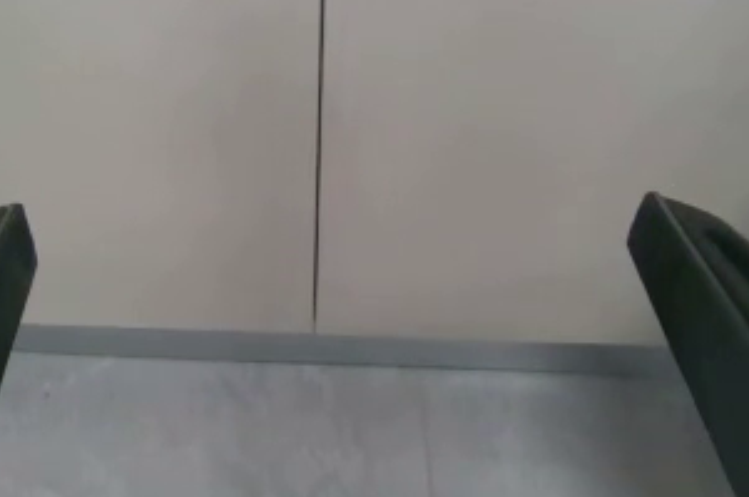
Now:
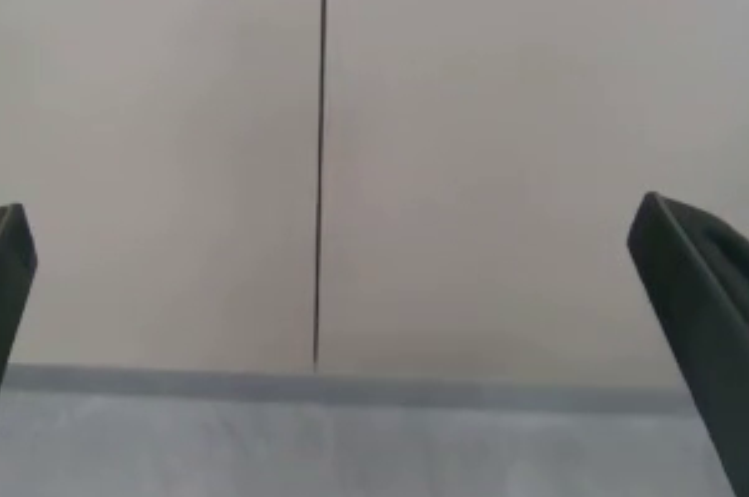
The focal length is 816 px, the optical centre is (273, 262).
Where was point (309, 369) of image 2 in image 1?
[308, 328]
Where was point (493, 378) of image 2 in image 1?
[485, 339]
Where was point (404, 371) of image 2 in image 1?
[399, 331]
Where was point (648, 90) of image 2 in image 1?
[629, 52]
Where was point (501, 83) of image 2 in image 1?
[490, 45]
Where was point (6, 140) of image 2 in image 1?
[21, 101]
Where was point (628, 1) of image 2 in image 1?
out of view
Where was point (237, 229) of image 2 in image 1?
[240, 190]
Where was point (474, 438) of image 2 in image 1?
[467, 400]
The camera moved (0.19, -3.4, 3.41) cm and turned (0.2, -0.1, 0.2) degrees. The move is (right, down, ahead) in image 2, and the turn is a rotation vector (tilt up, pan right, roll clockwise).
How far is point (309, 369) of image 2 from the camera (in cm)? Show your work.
In image 1: (308, 328)
Lens distortion: small
With the camera's turn undone = (308, 328) rotated by (-0.2, 0.1, -0.2) degrees = (310, 331)
Parallax in y = 331 - 369 = -38 px
Pixels from centre = 331 - 262 = 69 px
Depth = (focal length · move down - pixels from centre · move ahead) / parallax = (816 · (-3.4) - 69 · 3.41) / (-38) = (-2774.4 - 235.29) / (-38) = -3009.69 / (-38) = 79.2 cm
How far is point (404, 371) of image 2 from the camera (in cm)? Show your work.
In image 1: (399, 331)
Lens distortion: small
With the camera's turn undone = (399, 331) rotated by (-0.2, 0.1, -0.2) degrees = (401, 333)
Parallax in y = 333 - 371 = -38 px
Pixels from centre = 333 - 262 = 71 px
Depth = (focal length · move down - pixels from centre · move ahead) / parallax = (816 · (-3.4) - 71 · 3.41) / (-38) = (-2774.4 - 242.11) / (-38) = -3016.51 / (-38) = 79.4 cm
